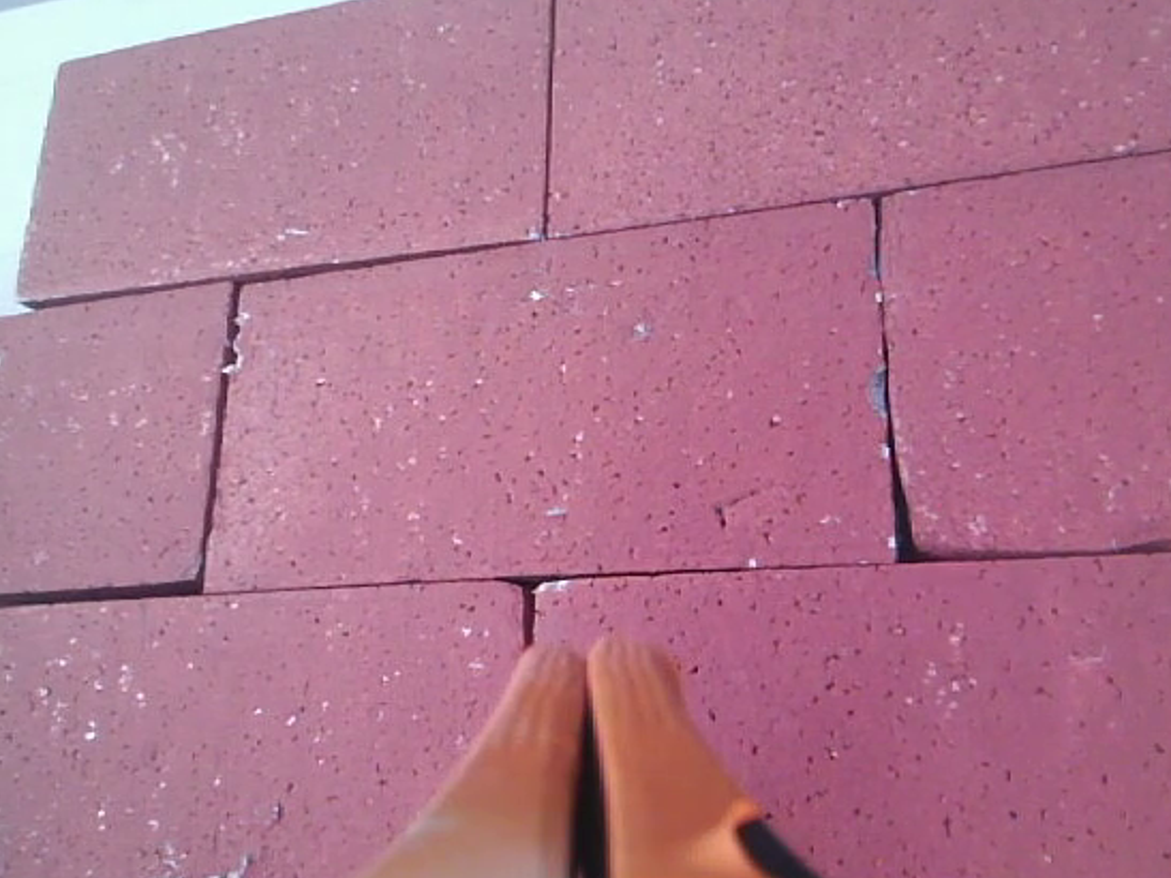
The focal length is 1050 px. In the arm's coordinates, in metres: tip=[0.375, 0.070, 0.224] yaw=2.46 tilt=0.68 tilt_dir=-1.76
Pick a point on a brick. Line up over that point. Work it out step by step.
Brick: at (1086, 315)
Going straight down, the gripper lands at: (827, 707)
Offset right in the image ~ 0.076 m
Offset up in the image ~ 0.112 m
Image right, in the arm's axes = (cos(yaw), sin(yaw)) = (cos(2.46), sin(2.46)) = (-0.777, 0.630)
Image up, in the arm's axes = (-sin(yaw), cos(yaw)) = (-0.630, -0.777)
Move = offset right * image right + offset up * image up = 0.076 * (-0.777, 0.630) + 0.112 * (-0.630, -0.777) = (-0.130, -0.039) m
Goal = tip + move = (0.375, 0.070) + (-0.130, -0.039) = (0.245, 0.031) m
Length of the move = sqrt((-0.130)**2 + (-0.039)**2) = 0.136 m
Lined up before the move (within 0.02 m)? 0.136 >= 0.02, so no
